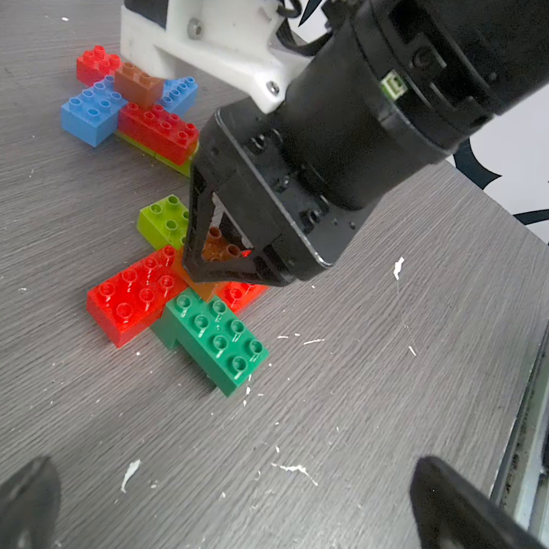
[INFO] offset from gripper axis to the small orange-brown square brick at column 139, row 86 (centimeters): 7.6 to the left, 7.7 up
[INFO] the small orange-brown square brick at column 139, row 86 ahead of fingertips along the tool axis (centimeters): 28.4
